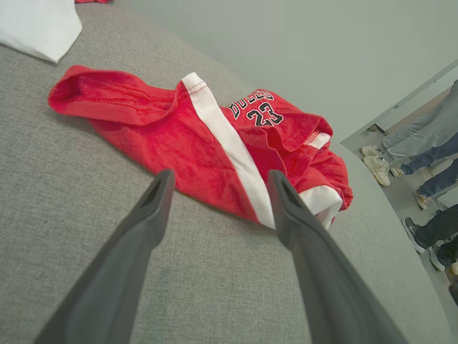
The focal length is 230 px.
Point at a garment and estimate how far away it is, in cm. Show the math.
Location: (175, 139)
Edges: (62, 77), (352, 193)
Apparent size = sqrt((352 - 62)^2 + (193 - 77)^2) = 312 px
Actual size ≈ 27.3 cm
Distance from the camera = focal length * actual size / apparent size = 230 * 27.3 / 312 = 20.1 cm
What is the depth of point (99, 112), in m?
0.16
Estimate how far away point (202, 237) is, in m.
0.18
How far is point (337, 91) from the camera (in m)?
0.76
